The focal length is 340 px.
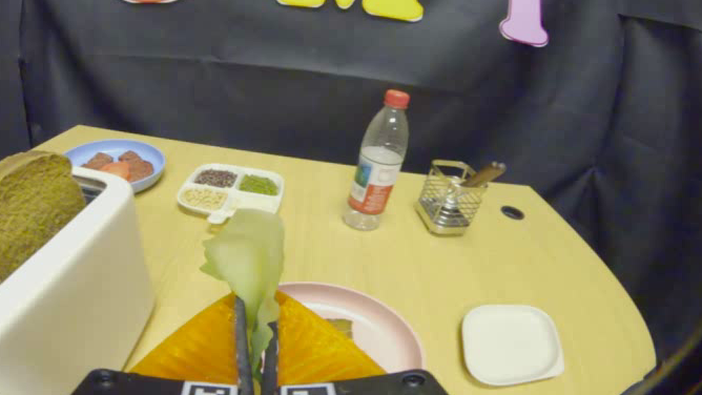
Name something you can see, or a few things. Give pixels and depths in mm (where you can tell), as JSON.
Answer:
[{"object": "small white square tray", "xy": [512, 344], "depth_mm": 336}, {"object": "leafy greens", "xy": [249, 256]}, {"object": "white toaster", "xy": [41, 307], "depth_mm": 105}, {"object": "blue plate", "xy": [120, 162], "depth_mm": 463}, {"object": "white divided dish", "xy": [230, 189], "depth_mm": 507}, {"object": "wooden table", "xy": [430, 265], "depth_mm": 482}]

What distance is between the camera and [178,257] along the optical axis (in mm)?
363

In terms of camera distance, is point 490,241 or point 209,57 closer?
point 490,241

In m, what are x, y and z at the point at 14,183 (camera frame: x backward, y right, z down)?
(-0.114, -0.177, 0.001)

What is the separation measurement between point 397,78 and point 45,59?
3.073 ft

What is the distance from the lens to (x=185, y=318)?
0.945 ft

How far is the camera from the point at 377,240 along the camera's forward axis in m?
0.518

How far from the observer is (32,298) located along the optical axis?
99 millimetres

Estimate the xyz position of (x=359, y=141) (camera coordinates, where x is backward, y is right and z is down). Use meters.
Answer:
(-0.850, 0.025, -0.161)

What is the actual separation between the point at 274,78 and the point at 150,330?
671 mm

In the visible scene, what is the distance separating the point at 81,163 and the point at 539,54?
3.801ft

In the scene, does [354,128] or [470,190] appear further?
[354,128]

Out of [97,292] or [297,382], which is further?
[97,292]

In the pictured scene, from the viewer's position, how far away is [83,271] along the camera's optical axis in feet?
0.477

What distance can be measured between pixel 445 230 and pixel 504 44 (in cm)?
62.0

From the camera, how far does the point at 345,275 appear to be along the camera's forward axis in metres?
0.424

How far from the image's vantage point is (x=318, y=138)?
827mm

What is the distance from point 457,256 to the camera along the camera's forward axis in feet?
1.678
